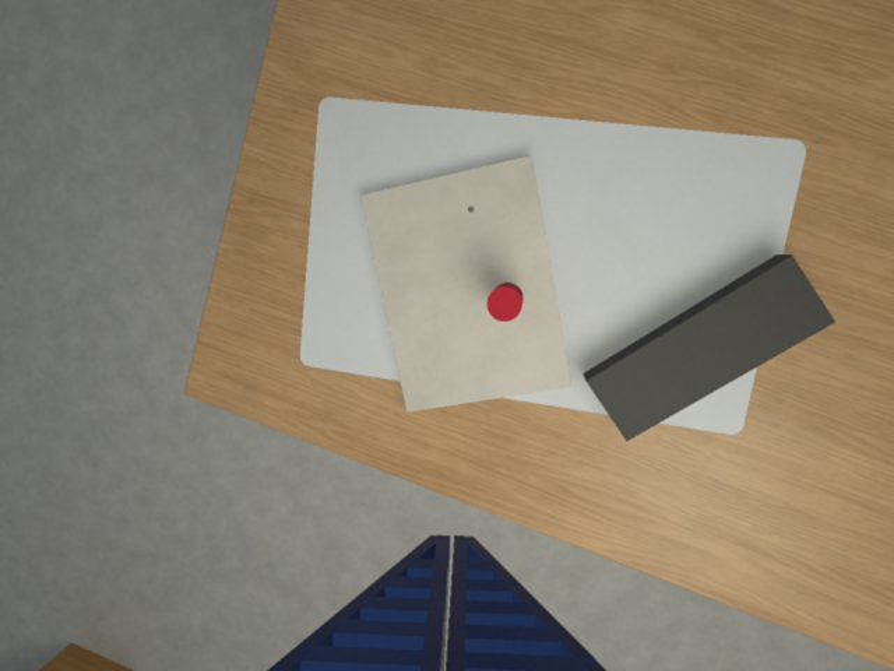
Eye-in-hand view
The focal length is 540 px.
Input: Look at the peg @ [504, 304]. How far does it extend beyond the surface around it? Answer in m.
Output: 0.055 metres.
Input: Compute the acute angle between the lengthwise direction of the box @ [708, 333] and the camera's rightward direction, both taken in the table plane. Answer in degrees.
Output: 35°.
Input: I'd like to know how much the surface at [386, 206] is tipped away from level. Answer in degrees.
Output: 0°.
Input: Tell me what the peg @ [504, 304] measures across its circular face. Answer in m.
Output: 0.029 metres.
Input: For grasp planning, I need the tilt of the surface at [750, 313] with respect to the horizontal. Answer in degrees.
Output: 0°.
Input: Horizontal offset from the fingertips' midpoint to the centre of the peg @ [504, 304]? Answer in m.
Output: 0.030 metres.
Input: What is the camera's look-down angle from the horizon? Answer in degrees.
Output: 77°.
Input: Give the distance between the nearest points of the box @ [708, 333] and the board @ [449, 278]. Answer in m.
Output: 0.012 metres.
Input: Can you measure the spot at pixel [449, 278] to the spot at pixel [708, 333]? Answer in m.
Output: 0.230 metres.
